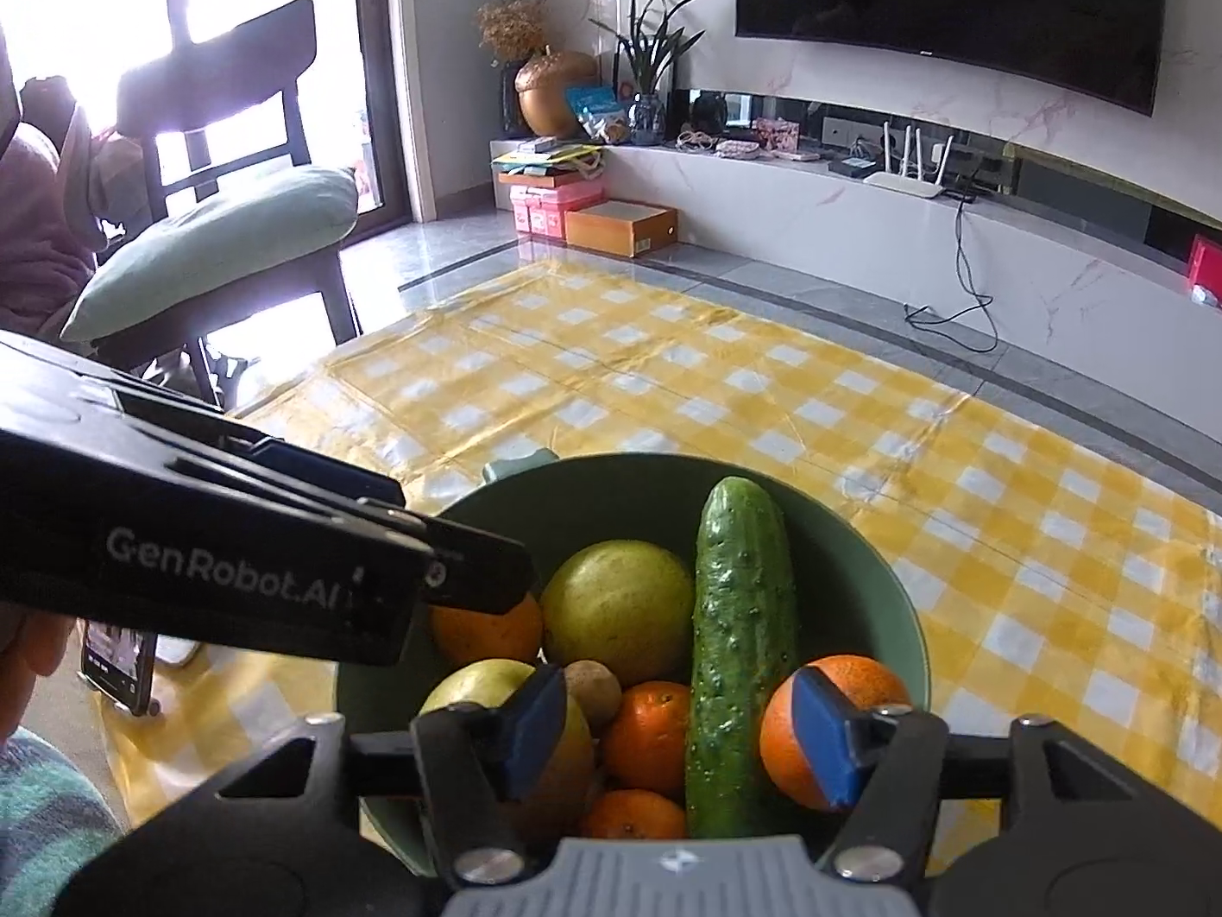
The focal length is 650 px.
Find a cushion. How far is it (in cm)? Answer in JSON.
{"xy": [290, 214], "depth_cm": 67.4}
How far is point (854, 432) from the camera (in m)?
0.432
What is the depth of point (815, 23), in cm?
137.7
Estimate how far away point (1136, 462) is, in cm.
110.6
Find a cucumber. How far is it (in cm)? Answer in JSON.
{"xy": [745, 592], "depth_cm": 22.5}
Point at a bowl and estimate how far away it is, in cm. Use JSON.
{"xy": [549, 502], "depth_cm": 27.2}
